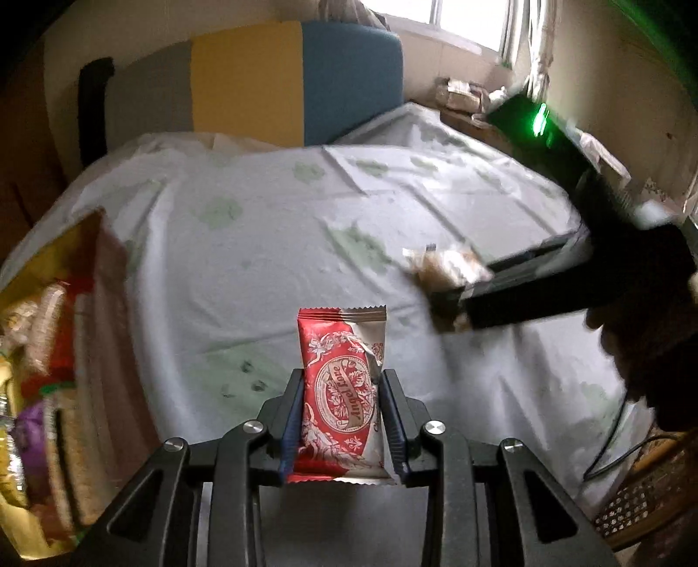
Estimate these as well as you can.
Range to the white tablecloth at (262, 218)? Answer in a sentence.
The image puts the white tablecloth at (262, 218) at a depth of 24.4 centimeters.
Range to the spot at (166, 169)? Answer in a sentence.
The image puts the spot at (166, 169) at a depth of 41.4 centimeters.
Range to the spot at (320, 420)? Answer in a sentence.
The image puts the spot at (320, 420) at a depth of 9.5 centimeters.
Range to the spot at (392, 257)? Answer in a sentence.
The image puts the spot at (392, 257) at a depth of 22.2 centimeters.
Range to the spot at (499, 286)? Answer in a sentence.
The image puts the spot at (499, 286) at a depth of 10.8 centimeters.
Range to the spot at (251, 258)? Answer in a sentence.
The image puts the spot at (251, 258) at a depth of 20.6 centimeters.
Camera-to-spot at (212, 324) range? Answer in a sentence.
In camera coordinates, the spot at (212, 324) has a depth of 16.3 centimeters.
